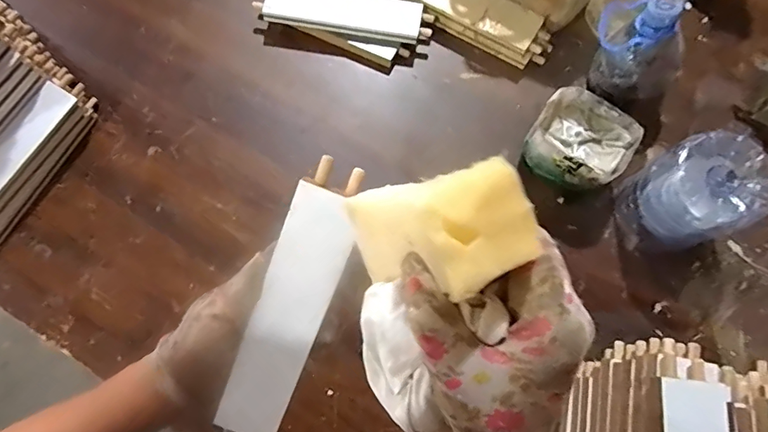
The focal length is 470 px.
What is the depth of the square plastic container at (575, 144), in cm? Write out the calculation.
Edges: (538, 116), (625, 170)
Physical size ≈ 11.4 cm
Size in pixels = √((625 − 538)² + (170 − 116)²) = 102 px
Depth = focal length × physical size ÷ size in pixels = 470 × 11.4 ÷ 102 = 52.5 cm
